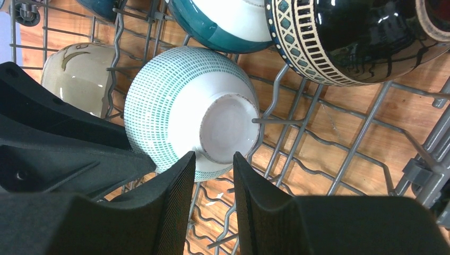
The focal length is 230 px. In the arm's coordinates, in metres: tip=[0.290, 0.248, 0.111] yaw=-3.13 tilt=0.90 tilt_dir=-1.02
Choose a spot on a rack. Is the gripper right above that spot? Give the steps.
Rack: at (427, 172)
Spot straight below the gripper: (213, 156)
Gap right in the picture: about 0.107 m
Gap up in the picture: about 0.006 m (as if seen from straight overhead; perspective puts the point's pixel below the landing spot)
Picture right, in the arm's axes = (cos(yaw), sin(yaw)) = (cos(-3.13), sin(-3.13)) = (-1.000, -0.012)
Picture up, in the arm's axes = (-sin(yaw), cos(yaw)) = (0.012, -1.000)
Move = gap right * picture right + gap up * picture up = 0.107 * (-1.000, -0.012) + 0.006 * (0.012, -1.000) = (-0.107, -0.007) m
Target = tip + move = (0.290, 0.248) + (-0.107, -0.007) = (0.183, 0.241) m
Distance to move = sqrt((-0.107)^2 + (-0.007)^2) = 0.107 m
Lined up (within 0.02 m)? 0.107 >= 0.02, so no
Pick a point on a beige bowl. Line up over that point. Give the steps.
Beige bowl: at (77, 79)
Spot straight below the gripper: (213, 156)
Gap right in the picture: about -0.170 m
Gap up in the picture: about 0.055 m
Picture right, in the arm's axes = (cos(yaw), sin(yaw)) = (cos(-3.13), sin(-3.13)) = (-1.000, -0.012)
Picture up, in the arm's axes = (-sin(yaw), cos(yaw)) = (0.012, -1.000)
Move = gap right * picture right + gap up * picture up = -0.170 * (-1.000, -0.012) + 0.055 * (0.012, -1.000) = (0.171, -0.053) m
Target = tip + move = (0.290, 0.248) + (0.171, -0.053) = (0.461, 0.195) m
Distance to move = sqrt(0.171^2 + (-0.053)^2) = 0.179 m
Lined up to begin with (within 0.02 m)? 0.179 >= 0.02, so no
